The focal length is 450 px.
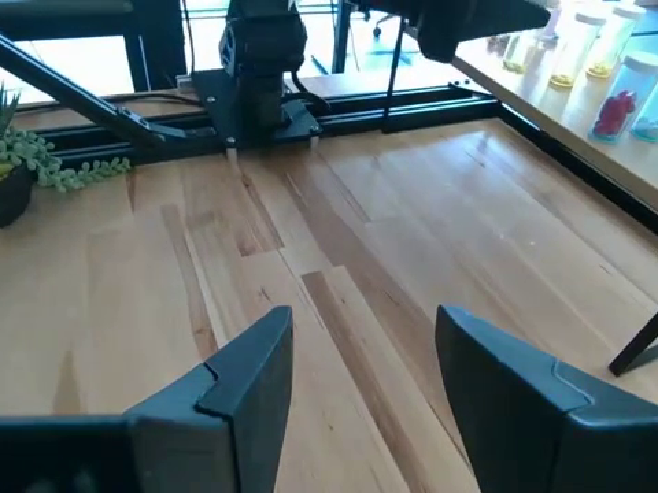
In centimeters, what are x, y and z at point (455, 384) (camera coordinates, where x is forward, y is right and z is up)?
(9.3, 2.7, -2.9)

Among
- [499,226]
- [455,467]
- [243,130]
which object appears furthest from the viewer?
[243,130]

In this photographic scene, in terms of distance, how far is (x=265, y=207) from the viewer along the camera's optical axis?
474mm

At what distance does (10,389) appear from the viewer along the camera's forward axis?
0.305 meters

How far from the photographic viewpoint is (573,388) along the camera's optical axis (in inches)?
2.58

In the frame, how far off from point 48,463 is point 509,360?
66 millimetres

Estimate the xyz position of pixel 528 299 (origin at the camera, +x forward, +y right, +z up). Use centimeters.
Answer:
(41.3, 18.6, -4.9)

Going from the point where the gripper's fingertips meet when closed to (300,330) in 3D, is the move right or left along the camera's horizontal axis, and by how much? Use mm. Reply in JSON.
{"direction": "left", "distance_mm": 34}

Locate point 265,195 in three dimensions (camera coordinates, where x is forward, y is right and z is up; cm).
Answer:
(49.0, -7.0, 5.7)

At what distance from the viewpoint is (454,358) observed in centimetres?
9.3

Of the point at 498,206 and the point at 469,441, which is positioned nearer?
the point at 469,441

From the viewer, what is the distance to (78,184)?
0.461 m

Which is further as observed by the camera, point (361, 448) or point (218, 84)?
point (218, 84)

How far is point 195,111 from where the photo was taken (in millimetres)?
599

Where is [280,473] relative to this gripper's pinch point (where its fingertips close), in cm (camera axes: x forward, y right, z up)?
(17.3, -4.2, -12.7)

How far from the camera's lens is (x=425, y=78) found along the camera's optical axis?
0.710 meters

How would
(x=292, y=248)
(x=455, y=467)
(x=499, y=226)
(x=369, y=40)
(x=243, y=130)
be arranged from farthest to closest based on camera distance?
(x=369, y=40), (x=243, y=130), (x=499, y=226), (x=292, y=248), (x=455, y=467)

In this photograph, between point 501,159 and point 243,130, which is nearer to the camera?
point 243,130

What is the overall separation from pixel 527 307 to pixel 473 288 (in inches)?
1.95

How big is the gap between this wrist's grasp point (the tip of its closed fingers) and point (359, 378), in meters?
0.242

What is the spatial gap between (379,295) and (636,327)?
23.5cm

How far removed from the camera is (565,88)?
0.412 meters

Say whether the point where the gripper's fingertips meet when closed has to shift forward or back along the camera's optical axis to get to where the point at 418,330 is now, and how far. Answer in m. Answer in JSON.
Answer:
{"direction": "forward", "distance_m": 0.266}

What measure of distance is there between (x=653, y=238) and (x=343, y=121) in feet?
1.288

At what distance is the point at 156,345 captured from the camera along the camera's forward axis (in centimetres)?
34.1

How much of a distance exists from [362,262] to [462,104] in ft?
1.174

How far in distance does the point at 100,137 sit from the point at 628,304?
23.06 inches
